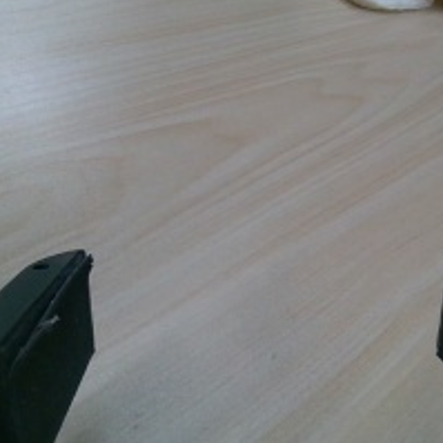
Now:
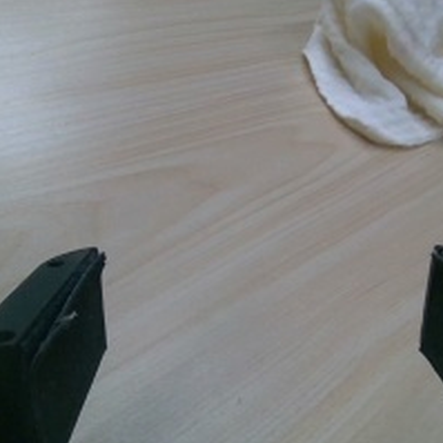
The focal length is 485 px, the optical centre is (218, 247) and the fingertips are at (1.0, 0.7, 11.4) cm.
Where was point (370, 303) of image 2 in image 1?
[405, 257]
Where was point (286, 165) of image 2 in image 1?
[312, 118]
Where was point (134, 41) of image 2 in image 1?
out of view
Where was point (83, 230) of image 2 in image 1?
[106, 186]
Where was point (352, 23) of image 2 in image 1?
out of view
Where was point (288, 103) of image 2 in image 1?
[311, 54]
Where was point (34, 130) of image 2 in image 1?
[52, 85]
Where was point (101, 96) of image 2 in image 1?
[119, 50]
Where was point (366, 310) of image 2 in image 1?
[401, 265]
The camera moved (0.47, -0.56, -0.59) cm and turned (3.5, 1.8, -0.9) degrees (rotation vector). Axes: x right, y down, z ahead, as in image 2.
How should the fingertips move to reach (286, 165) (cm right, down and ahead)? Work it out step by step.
In image 1: (312, 118)
Lens distortion: small
Without the rotation = (312, 118) rotated by (-3.5, -1.8, 0.9) degrees = (297, 151)
Disparity in y = 151 − 165 = -14 px
Pixels from centre = 151 − 247 = -96 px
Depth = (focal length × move down − pixels from centre × move ahead) ÷ disparity = (485 × (-0.56) − (-96) × (-0.59)) ÷ (-14) = (-271.6 − 56.64) ÷ (-14) = -328.24 ÷ (-14) = 23.4 cm
Right of the camera = (x − centre x) × depth ÷ focal length = (286 − 218) × 23.4 ÷ 485 = 3.3 cm
Down from the camera = (y − centre y) × depth ÷ focal length = (165 − 247) × 23.4 ÷ 485 = -4.0 cm
Offset = (right, down, depth) − fingertips = (3.3, -4.0, 23.4) − (1.0, 0.7, 11.4) = (2.3, -4.7, 12.0) cm
Would the fingertips close on that exact spot? no
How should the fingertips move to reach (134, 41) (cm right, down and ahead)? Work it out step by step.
In image 1: out of view, so can't triangulate
Depth by eye ≈ 28.3 cm
Right of the camera = (x − centre x) × depth ÷ focal length = (134 − 218) × 28.3 ÷ 485 = -4.9 cm
Down from the camera = (y − centre y) × depth ÷ focal length = (41 − 247) × 28.3 ÷ 485 = -12.0 cm
Offset = (right, down, depth) − fingertips = (-4.9, -12.0, 28.3) − (1.0, 0.7, 11.4) = (-5.9, -12.7, 16.9) cm
Would the fingertips close on that exact spot? no
